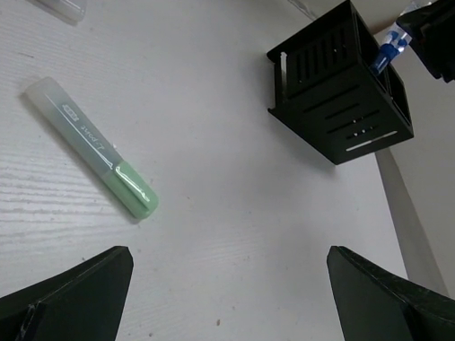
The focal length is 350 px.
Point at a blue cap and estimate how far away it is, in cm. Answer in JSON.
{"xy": [385, 56], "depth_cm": 43.8}
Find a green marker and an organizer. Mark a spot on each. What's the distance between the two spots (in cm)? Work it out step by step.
Green marker: at (97, 152), depth ≈ 24.9 cm
Organizer: at (338, 84), depth ≈ 41.4 cm
Offset in the image plane ≈ 24.4 cm
Depth offset = 41.4 - 24.9 = 16.5 cm
Distance = √(offset in the image plane² + depth offset²) = √(24.4² + 16.5²) = 29.5 cm
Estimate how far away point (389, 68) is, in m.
0.51
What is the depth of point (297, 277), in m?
0.42
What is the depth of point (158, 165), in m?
0.30
